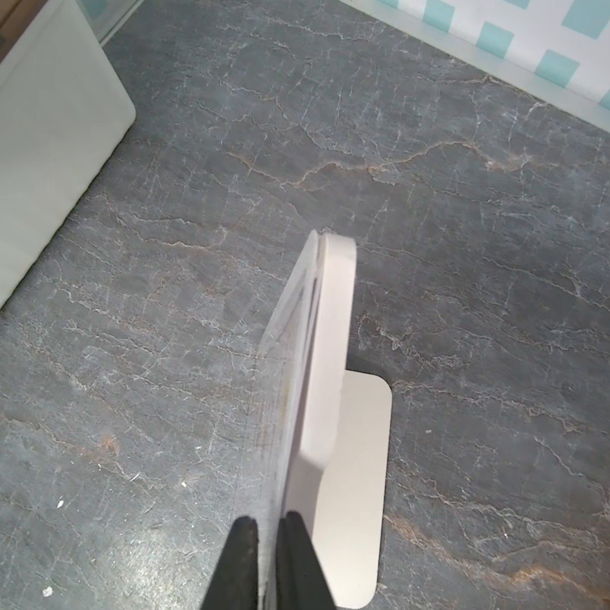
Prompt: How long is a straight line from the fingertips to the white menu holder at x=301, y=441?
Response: roughly 30 millimeters

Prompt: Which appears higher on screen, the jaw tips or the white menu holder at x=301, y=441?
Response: the white menu holder at x=301, y=441

